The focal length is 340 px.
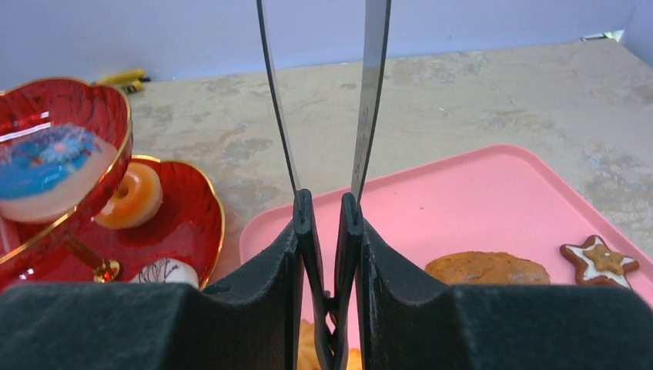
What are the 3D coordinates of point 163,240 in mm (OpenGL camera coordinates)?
(-166, -49, -327)

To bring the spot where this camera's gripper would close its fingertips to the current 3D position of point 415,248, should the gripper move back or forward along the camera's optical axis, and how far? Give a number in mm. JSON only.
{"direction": "forward", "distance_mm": 143}

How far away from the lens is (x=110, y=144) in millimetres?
223

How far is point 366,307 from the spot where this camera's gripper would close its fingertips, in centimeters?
5.1

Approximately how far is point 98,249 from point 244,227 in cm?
14.8

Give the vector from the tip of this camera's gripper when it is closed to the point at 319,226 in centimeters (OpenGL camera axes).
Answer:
(-1.1, -1.9, -17.0)

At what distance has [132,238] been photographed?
0.333 meters

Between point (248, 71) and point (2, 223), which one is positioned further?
point (248, 71)

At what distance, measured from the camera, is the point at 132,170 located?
338 millimetres

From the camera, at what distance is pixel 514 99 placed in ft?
1.388

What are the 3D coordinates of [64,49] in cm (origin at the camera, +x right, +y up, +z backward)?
(-44.3, 23.2, -54.5)

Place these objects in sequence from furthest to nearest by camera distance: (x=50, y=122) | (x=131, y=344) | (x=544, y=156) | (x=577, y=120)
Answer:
(x=577, y=120) > (x=544, y=156) > (x=50, y=122) > (x=131, y=344)

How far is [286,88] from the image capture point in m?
0.496

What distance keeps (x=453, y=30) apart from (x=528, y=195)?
33.1cm

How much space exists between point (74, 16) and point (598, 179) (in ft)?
2.405

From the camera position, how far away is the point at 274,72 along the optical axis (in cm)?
52.7

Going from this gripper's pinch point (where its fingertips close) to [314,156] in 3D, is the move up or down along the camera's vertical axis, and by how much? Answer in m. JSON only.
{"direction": "up", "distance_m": 0.054}

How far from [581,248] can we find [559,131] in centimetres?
16.8

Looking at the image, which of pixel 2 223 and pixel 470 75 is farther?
pixel 470 75

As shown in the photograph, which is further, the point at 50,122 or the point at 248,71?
the point at 248,71

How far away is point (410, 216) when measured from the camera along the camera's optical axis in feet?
1.038

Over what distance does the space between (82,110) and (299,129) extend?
0.751 ft

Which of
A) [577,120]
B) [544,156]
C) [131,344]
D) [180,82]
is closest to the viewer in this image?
[131,344]

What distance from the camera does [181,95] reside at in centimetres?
51.2

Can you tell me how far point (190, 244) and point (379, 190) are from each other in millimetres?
192

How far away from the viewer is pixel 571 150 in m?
0.354

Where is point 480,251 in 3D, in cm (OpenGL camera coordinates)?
(12.1, -5.0, -27.1)
